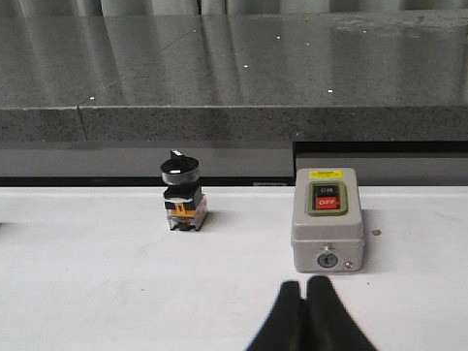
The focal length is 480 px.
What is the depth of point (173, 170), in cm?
43.3
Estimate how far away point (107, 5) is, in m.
1.043
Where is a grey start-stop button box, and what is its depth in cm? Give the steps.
Position in the image: (327, 222)
Opposite edges: (293, 221), (362, 219)
Size in the image = √((362 − 293)² + (221 − 219)²) = 69 px
Actual size ≈ 5.4 cm
Distance from the camera = focal length × actual size ÷ size in the image = 480 × 5.4 ÷ 69 = 37.6 cm
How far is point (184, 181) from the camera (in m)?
0.434
